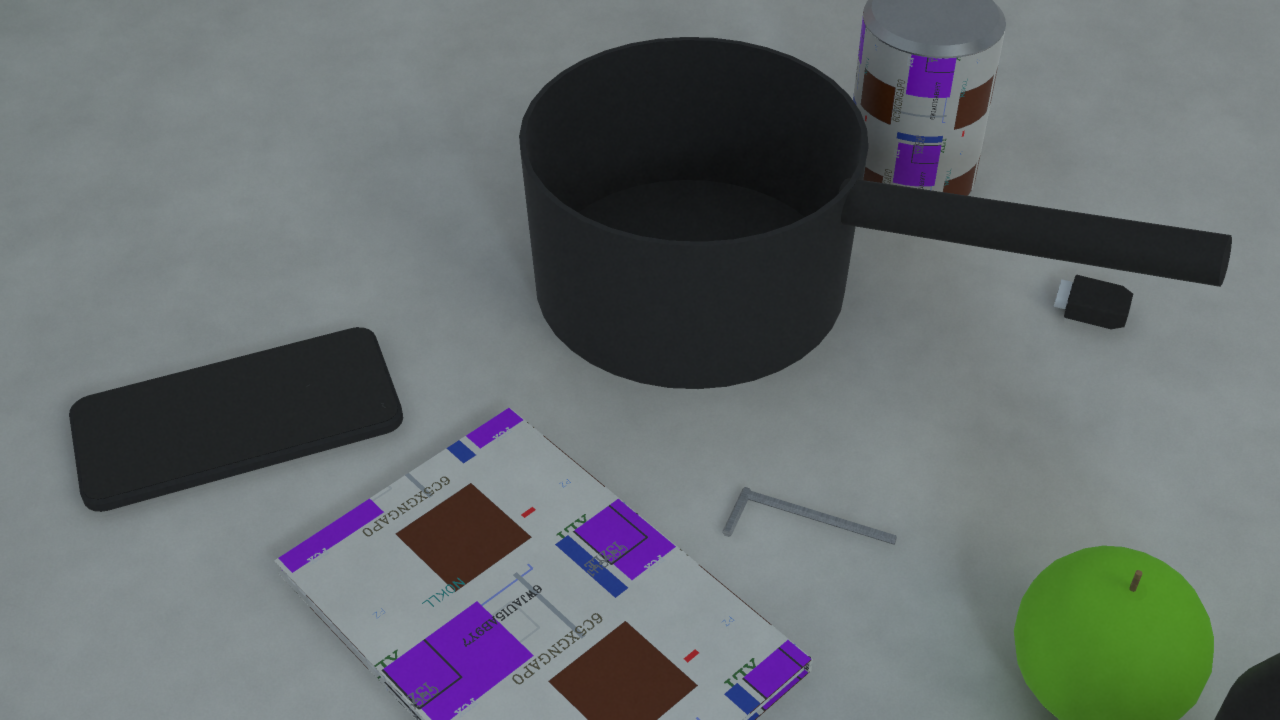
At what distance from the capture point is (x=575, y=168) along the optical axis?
785 millimetres

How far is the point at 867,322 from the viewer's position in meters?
0.747

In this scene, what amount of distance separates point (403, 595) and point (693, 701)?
0.133 meters

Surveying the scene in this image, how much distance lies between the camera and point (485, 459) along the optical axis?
67.0 centimetres

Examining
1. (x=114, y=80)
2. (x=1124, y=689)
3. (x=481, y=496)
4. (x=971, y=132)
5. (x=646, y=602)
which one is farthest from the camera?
(x=114, y=80)

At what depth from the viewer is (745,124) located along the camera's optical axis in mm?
792

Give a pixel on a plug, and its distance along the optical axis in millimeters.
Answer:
[1094, 302], 738 millimeters

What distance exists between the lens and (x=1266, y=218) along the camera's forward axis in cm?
80.5

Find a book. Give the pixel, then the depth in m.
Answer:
(533,596), 0.615 m

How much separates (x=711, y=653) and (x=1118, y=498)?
0.210 metres

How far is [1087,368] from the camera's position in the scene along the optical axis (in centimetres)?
72.3

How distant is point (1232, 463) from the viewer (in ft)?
2.225

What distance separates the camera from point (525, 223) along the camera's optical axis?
0.806 metres

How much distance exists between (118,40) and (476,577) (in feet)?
1.685

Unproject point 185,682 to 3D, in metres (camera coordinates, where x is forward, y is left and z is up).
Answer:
(0.598, 0.188, -0.133)

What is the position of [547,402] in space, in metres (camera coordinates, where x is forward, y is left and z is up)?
(0.709, 0.045, -0.021)

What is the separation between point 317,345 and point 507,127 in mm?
212

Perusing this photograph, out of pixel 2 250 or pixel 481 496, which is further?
pixel 2 250
